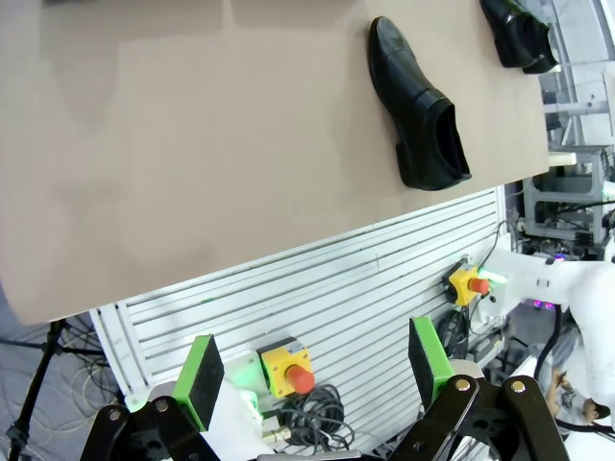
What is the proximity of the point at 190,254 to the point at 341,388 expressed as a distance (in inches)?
19.34

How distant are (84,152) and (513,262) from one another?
0.936 m

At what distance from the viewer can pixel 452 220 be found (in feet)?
2.656

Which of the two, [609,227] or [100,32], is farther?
[609,227]

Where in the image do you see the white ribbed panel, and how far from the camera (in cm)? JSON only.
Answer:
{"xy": [336, 289], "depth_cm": 65.7}

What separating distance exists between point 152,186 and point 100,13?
0.214 metres

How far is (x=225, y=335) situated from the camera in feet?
1.815

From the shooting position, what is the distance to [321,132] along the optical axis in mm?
442

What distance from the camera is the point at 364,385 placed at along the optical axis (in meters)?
0.732

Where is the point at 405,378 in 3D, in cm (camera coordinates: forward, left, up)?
(80.1, -23.9, -35.7)

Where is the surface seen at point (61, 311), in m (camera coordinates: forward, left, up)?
(0.304, 0.269, -0.082)

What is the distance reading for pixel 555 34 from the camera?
3.027 m

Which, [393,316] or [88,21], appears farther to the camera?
[393,316]

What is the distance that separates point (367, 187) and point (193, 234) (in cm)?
25.0

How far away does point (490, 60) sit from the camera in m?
0.639

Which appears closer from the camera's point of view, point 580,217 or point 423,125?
point 423,125

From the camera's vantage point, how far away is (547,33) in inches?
22.55

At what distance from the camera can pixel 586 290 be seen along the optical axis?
580mm
